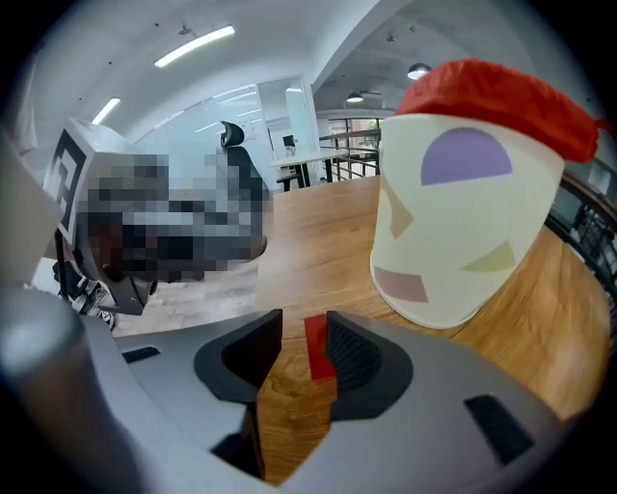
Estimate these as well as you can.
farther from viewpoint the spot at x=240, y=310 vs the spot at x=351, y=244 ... the spot at x=240, y=310
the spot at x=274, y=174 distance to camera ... 3150 mm
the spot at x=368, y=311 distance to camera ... 164 mm
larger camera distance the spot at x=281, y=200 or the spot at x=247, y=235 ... the spot at x=281, y=200
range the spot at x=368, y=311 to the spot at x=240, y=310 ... 1118 mm
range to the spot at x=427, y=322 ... 121 mm
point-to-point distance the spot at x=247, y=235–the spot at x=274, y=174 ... 3483 mm
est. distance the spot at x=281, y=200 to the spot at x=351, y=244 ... 335 mm
